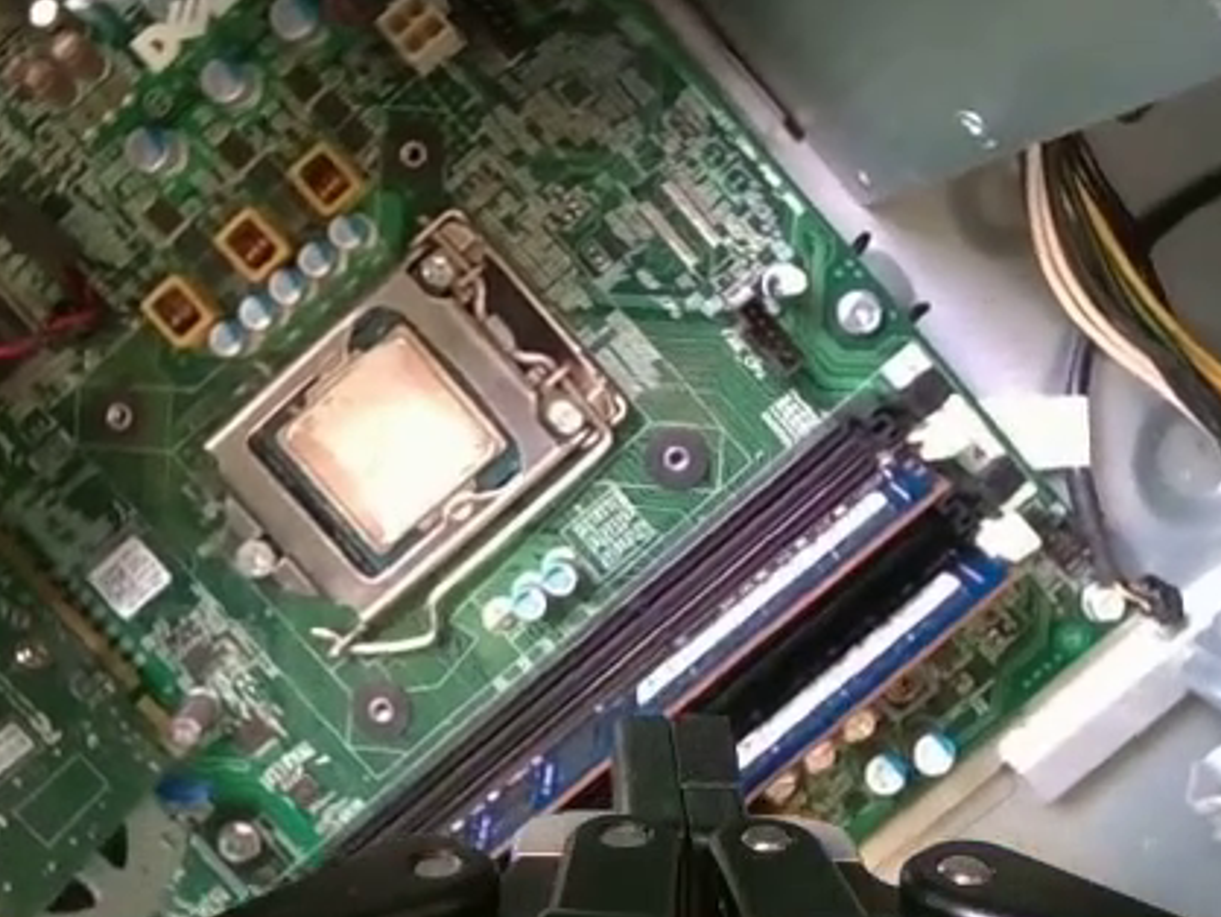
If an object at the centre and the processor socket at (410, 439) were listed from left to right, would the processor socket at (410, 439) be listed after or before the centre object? before
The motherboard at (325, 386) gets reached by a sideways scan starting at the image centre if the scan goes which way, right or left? left
